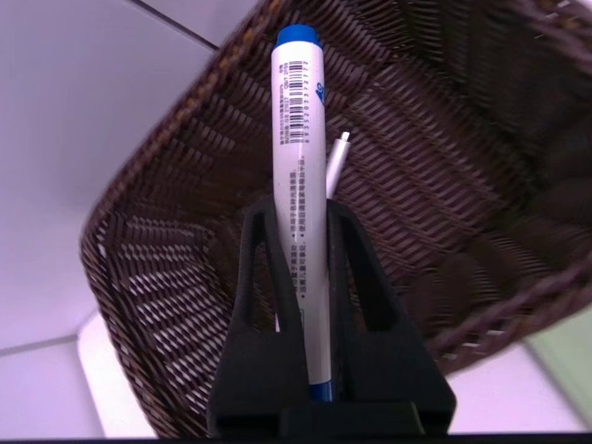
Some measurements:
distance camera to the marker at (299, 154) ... 11 cm
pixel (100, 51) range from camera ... 19 cm
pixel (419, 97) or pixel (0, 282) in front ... Pixel (419, 97)
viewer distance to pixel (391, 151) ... 27 cm
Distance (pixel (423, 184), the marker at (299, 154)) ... 16 cm
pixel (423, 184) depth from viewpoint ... 25 cm
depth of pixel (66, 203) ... 28 cm
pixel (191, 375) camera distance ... 27 cm
